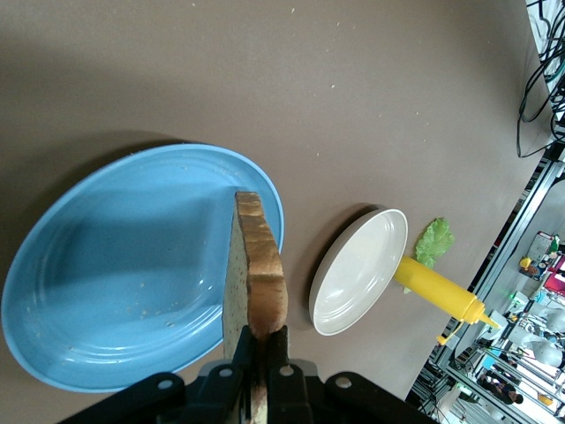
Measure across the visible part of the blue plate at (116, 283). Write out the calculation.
Actual size: about 19.0 cm
Edge pixels: (59, 388), (215, 147)
Apparent size = sqrt((215 - 59)^2 + (388 - 147)^2) = 287 px
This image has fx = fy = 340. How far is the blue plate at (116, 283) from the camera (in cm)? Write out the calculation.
Depth = focal length * actual size / apparent size = 340 * 19.0 / 287 = 22.5 cm
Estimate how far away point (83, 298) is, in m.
0.23
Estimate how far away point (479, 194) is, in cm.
83.0
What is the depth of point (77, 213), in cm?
19.7
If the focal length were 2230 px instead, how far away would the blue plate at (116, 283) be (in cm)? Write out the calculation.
Depth = focal length * actual size / apparent size = 2230 * 19.0 / 287 = 147.6 cm
